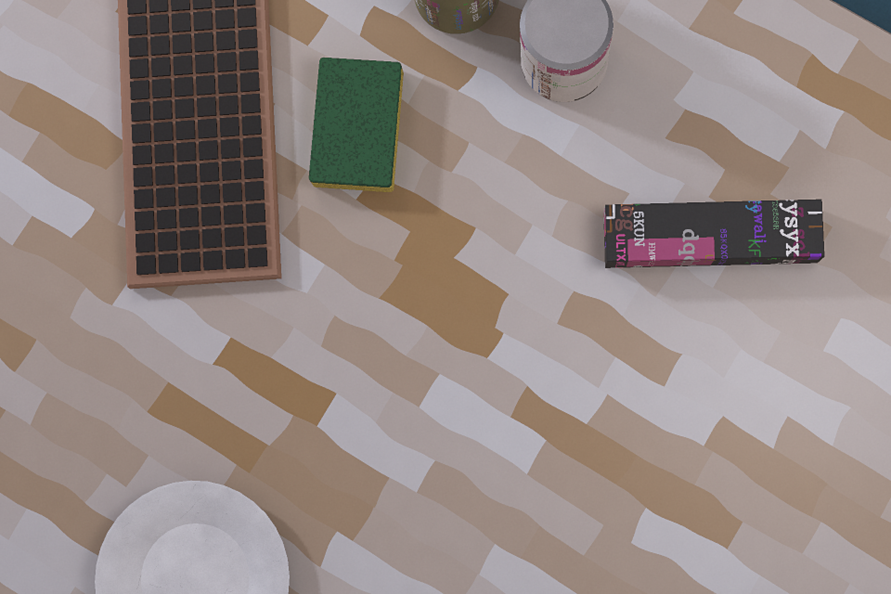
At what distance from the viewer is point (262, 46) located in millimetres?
1408

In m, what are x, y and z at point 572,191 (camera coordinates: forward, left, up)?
(1.391, -0.107, 0.089)

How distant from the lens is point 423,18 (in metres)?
1.407

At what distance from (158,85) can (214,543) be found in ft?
1.284

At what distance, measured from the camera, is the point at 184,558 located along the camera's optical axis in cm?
136.4

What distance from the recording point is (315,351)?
1.385 metres

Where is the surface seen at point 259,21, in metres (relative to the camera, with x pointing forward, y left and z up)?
(1.411, 0.160, 0.237)

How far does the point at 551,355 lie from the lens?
1374 mm

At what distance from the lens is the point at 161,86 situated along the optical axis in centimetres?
140.5

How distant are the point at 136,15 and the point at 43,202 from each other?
18.1 cm

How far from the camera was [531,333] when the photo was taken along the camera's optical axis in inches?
54.21

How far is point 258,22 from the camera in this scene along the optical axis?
1.411m

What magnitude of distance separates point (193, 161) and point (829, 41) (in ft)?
1.806

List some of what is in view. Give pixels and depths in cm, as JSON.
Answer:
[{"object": "keyboard", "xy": [198, 142], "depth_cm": 140.0}, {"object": "sponge", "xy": [356, 124], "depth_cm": 138.1}]

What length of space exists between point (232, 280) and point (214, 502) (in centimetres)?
18.6
